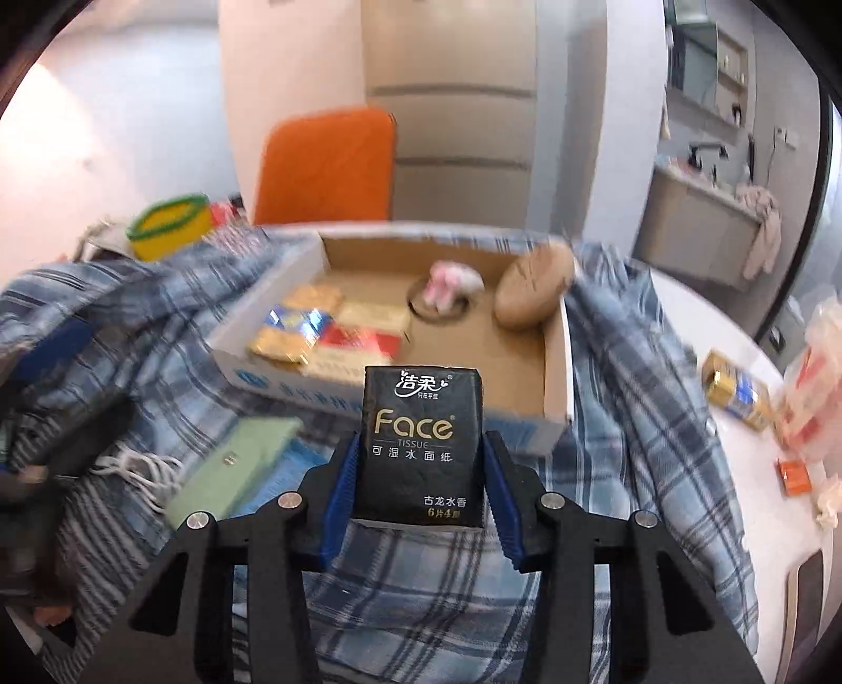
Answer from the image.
the plaid shirt or the cardboard box nearer to camera
the plaid shirt
gripper aperture needed for the black tissue pack?
43 millimetres
For this image, determine the depth of the black tissue pack.
108 millimetres
